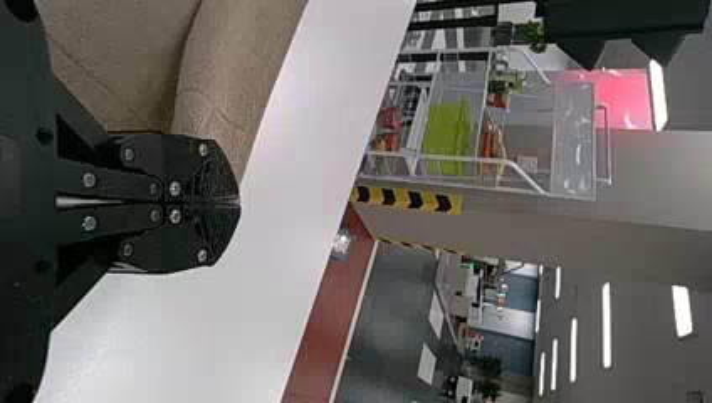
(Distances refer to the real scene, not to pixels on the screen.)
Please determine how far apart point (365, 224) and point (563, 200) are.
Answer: Approx. 1.47 meters
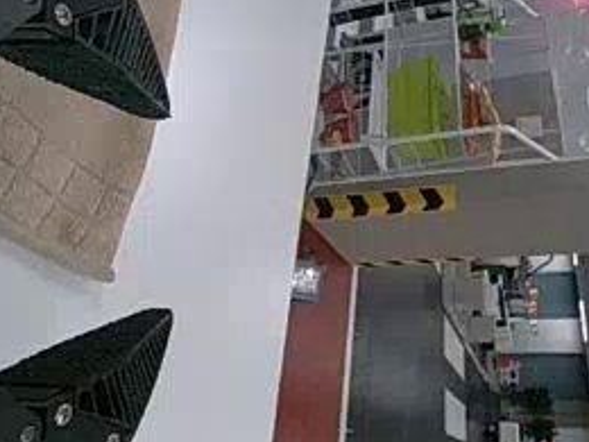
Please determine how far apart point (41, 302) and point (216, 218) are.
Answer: Approx. 0.20 meters
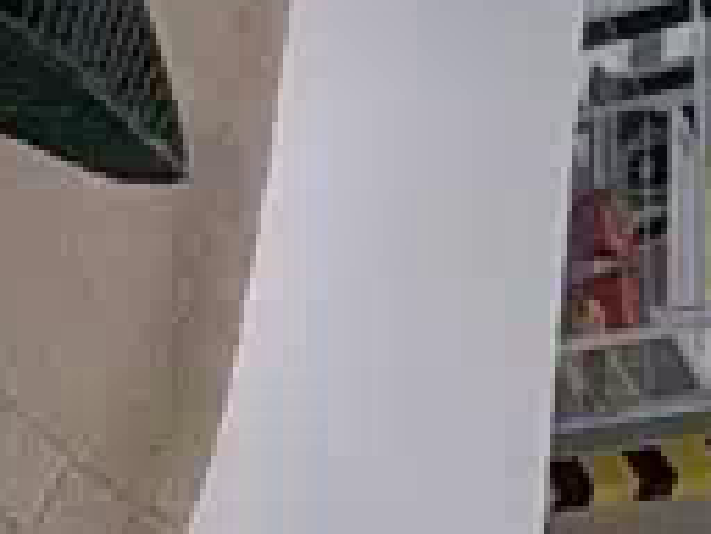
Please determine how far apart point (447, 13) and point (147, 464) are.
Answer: Approx. 0.41 meters
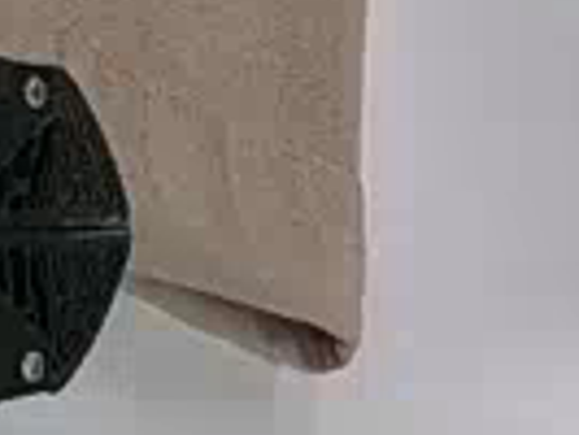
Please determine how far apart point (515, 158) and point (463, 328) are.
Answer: Approx. 0.13 meters
